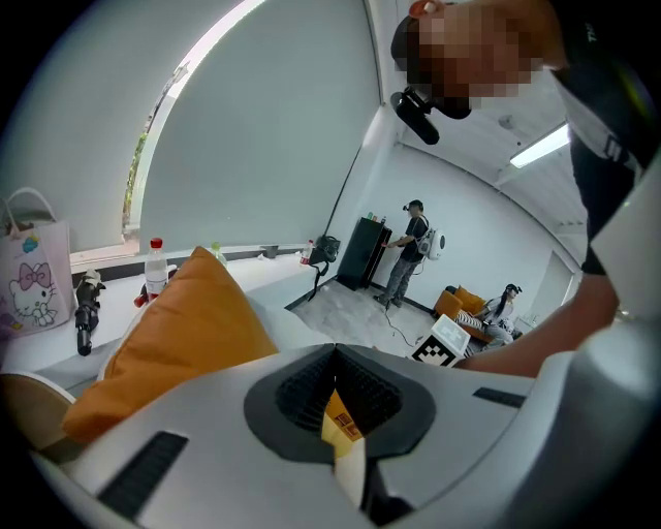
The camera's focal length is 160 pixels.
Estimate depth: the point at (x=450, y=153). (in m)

Depth: 1.945 m.

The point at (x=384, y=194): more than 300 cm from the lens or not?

No.

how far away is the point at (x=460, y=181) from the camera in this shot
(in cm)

Around 209.0 cm.

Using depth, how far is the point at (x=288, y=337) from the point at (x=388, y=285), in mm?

Around 1822 mm, point to point.

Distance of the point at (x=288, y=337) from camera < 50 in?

Yes.

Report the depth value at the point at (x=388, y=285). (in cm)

About 213.9 cm.

